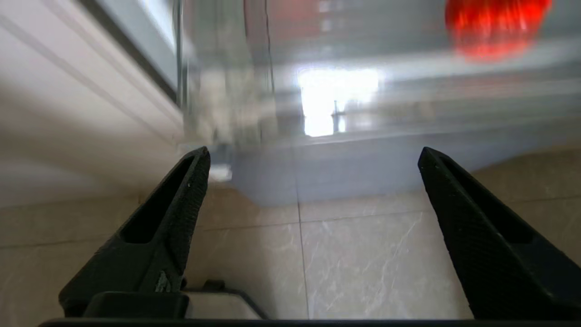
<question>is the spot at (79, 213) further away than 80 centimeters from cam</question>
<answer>yes</answer>
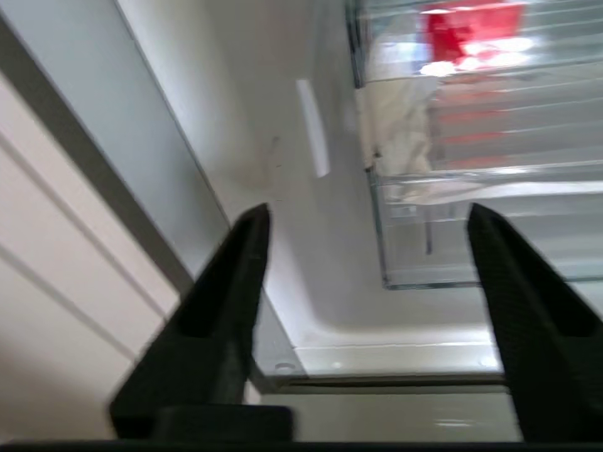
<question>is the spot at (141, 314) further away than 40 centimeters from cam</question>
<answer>no</answer>
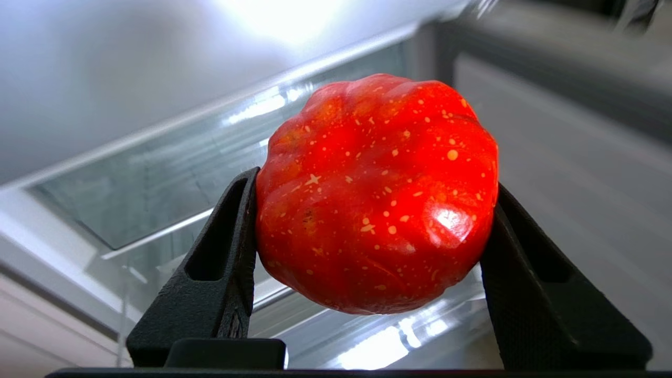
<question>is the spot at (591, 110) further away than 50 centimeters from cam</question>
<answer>no</answer>
